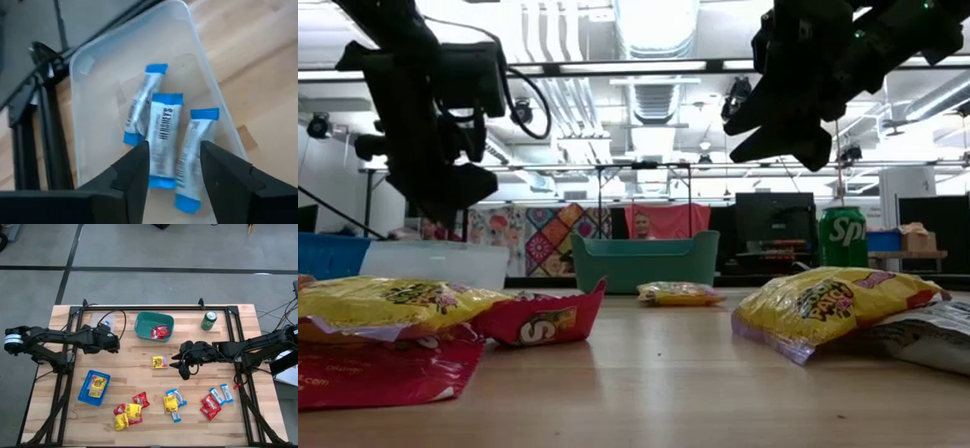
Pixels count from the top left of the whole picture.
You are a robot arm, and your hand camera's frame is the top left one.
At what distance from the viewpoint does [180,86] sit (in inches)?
8.77

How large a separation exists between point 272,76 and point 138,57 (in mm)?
157

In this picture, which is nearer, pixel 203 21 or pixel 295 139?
pixel 295 139

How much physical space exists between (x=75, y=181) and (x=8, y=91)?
2137 mm

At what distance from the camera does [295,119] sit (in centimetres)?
16.6

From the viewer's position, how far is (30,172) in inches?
10.63

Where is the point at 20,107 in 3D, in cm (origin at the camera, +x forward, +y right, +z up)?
(30.2, -18.9, 0.7)

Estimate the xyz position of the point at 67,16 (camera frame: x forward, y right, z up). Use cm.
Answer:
(189.4, -75.6, 88.5)

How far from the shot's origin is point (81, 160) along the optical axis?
0.834ft

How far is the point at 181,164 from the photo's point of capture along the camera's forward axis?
0.163 metres

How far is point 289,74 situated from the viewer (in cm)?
17.8

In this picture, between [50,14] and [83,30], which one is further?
[50,14]

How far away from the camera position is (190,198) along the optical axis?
154 millimetres

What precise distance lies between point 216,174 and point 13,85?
2311 millimetres

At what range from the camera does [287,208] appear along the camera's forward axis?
44 mm

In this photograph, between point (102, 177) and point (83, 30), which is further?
point (83, 30)

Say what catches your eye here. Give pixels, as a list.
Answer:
- clear tray (90, 125)

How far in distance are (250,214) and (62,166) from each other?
9.34 inches
